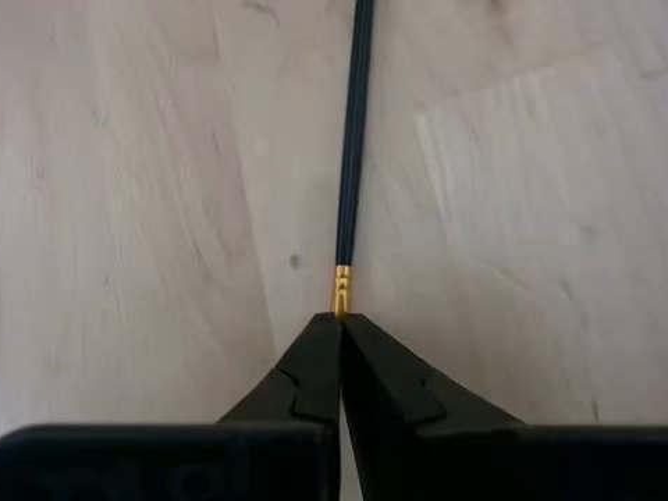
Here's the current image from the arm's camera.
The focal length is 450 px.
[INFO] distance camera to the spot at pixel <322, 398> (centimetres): 6.6
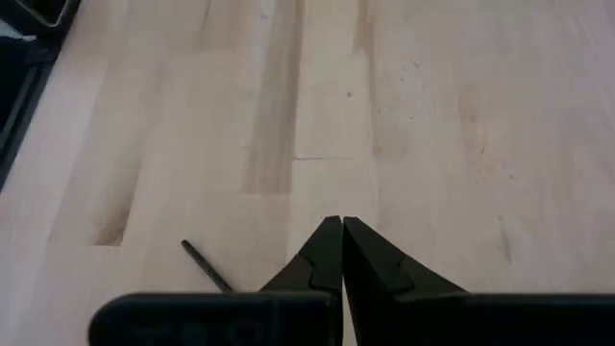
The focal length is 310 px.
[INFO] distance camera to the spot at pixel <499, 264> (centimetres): 14.5
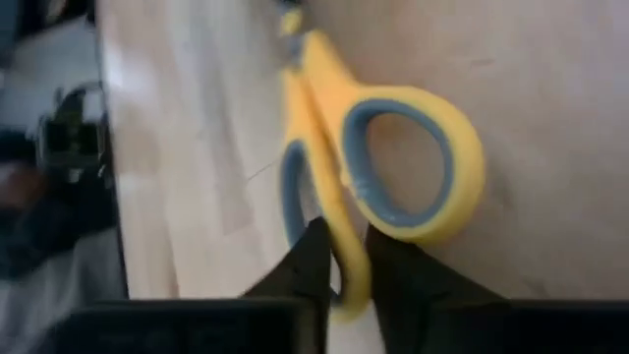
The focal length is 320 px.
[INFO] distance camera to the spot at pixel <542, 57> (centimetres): 8.4
